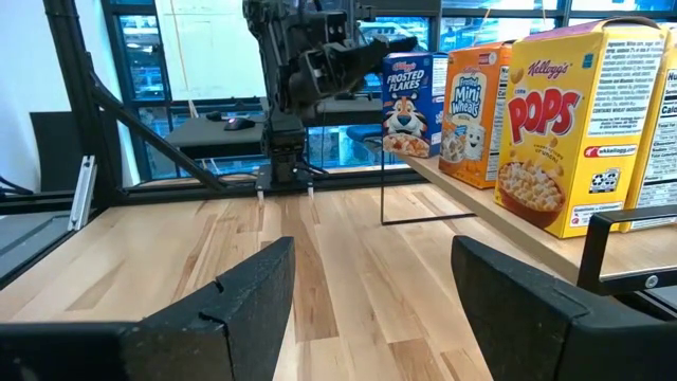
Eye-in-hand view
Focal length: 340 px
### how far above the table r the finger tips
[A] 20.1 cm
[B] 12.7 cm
A

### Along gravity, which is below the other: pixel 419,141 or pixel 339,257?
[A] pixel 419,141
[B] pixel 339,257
B

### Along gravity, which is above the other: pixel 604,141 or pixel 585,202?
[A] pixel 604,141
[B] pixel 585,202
A

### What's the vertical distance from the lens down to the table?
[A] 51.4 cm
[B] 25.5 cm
B

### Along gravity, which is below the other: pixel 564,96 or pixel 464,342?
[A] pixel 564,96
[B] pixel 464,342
B

